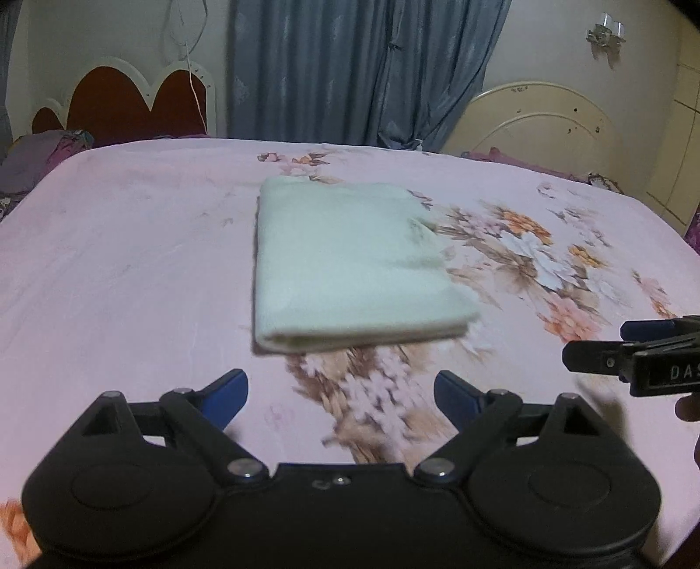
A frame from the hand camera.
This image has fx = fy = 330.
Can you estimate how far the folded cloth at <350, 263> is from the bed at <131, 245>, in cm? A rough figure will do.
~25 centimetres

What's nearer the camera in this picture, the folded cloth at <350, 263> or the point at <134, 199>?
The folded cloth at <350, 263>

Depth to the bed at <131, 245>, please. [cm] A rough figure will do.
~31 centimetres

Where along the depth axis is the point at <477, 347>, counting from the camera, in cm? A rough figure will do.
~26 centimetres

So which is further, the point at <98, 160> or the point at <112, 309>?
The point at <98, 160>

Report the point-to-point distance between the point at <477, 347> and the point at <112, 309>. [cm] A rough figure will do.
~33 centimetres

